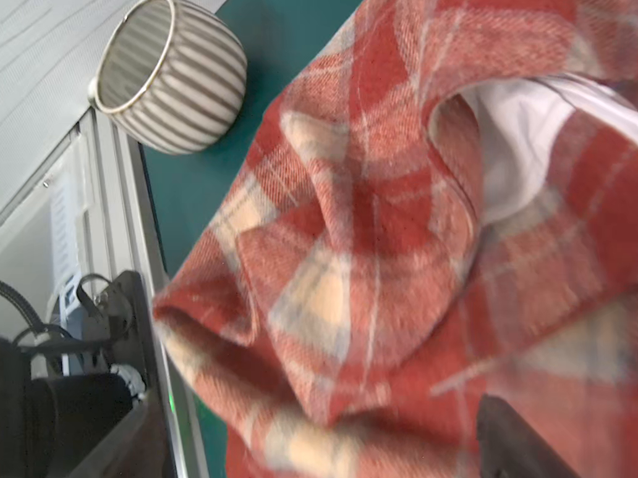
**Question:** Does the skirt @ (542, 277) lie within 50 mm of the gripper's fingertips in a direct line? Answer yes or no.
**Answer:** no

**Question:** The ribbed grey-and-cream bowl @ (175, 84) is the target. Which way does the skirt @ (542, 277) have to move in the image to reach it, right or left?
**Answer:** left

**Question:** The ribbed grey-and-cream bowl @ (175, 84) stays where it is. Does the skirt @ (542, 277) need to move up or down in the image to get there?
**Answer:** up

**Question:** Would the gripper fingertips undershoot the ribbed grey-and-cream bowl @ (175, 84) given a forward move of 500 mm? Answer yes or no.
**Answer:** no

